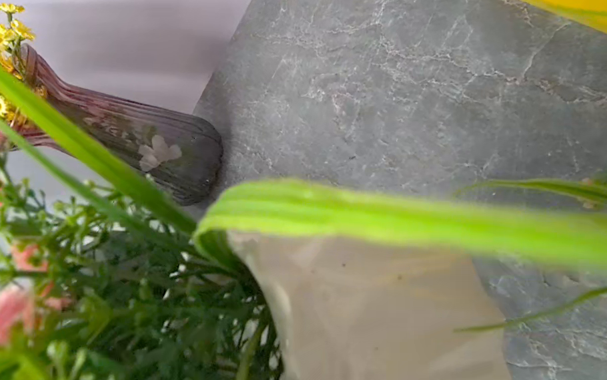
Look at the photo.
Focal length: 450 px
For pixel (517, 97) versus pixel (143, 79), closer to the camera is pixel (517, 97).
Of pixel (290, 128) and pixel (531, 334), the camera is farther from pixel (290, 128).
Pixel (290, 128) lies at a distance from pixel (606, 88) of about 10.1 in.
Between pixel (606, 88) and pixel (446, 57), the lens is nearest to pixel (606, 88).
